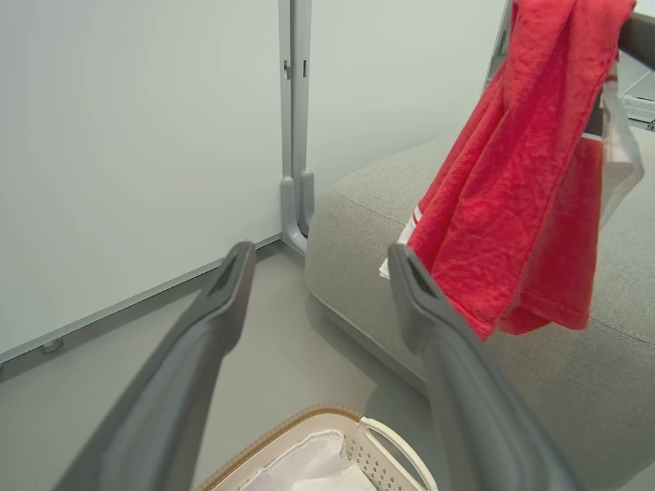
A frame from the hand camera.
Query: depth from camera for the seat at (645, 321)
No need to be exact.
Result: 338 mm
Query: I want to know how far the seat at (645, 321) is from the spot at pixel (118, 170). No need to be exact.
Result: 778 mm
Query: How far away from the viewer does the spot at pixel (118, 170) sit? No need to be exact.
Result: 574 mm
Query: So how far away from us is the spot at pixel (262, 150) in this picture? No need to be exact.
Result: 768 mm
